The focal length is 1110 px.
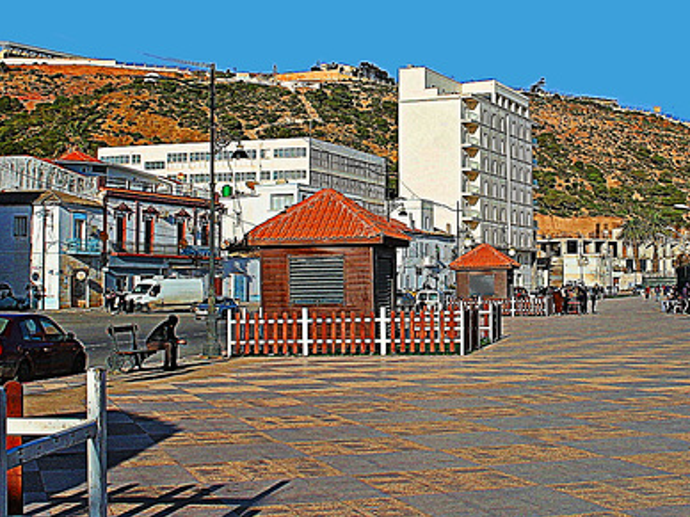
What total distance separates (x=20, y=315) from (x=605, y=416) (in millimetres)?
10988

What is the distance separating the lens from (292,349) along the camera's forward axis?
76.3 feet

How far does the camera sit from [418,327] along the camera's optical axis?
23.4m

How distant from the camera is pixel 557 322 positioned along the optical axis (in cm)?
4336

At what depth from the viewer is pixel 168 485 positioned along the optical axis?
823 cm

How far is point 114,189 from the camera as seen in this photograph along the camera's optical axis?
68297mm

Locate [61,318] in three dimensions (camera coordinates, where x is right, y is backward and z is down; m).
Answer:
(-12.32, -50.14, 2.67)

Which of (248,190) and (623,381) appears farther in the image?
(248,190)

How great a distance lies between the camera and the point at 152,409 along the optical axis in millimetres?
13252

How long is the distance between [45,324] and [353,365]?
17.7ft

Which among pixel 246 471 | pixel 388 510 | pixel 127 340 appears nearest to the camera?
pixel 388 510

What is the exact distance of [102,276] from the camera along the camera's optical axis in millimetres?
64512

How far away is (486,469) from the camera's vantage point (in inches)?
341

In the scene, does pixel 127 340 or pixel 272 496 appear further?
pixel 127 340

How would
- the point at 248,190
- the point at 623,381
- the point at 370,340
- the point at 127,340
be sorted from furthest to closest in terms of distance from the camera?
the point at 248,190, the point at 127,340, the point at 370,340, the point at 623,381

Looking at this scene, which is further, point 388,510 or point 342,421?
point 342,421

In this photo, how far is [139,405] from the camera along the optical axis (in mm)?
13684

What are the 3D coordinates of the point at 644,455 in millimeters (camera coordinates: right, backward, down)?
(2530, -9165, 1671)

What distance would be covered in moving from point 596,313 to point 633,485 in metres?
49.8

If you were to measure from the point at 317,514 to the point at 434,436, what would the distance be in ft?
11.9

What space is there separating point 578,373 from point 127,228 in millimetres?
52284

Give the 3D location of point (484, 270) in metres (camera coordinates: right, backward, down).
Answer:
(5.56, -44.04, 0.49)

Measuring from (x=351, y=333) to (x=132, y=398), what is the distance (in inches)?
349
